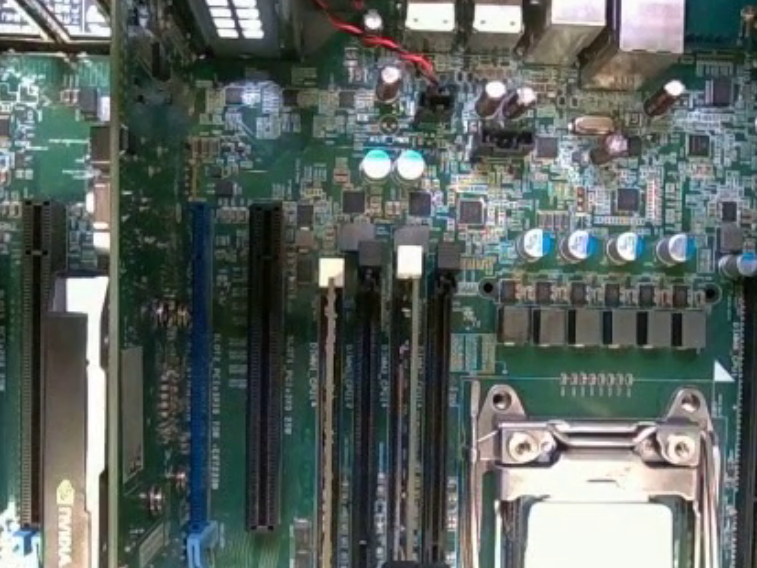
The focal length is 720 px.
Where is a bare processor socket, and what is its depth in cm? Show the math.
Pixel: (602, 550)
Endpoints: (493, 528), (718, 530)
Apparent size = √((718 - 493)² + (530 - 528)²) = 225 px
Physical size ≈ 6.7 cm
Depth = focal length × physical size / apparent size = 720 × 6.7 / 225 = 21.4 cm
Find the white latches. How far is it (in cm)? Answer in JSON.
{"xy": [409, 259], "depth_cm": 18.9}
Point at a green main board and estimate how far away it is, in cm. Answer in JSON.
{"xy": [657, 152], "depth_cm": 20.8}
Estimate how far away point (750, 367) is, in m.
0.211
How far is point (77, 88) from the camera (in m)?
0.201
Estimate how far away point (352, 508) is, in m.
0.205
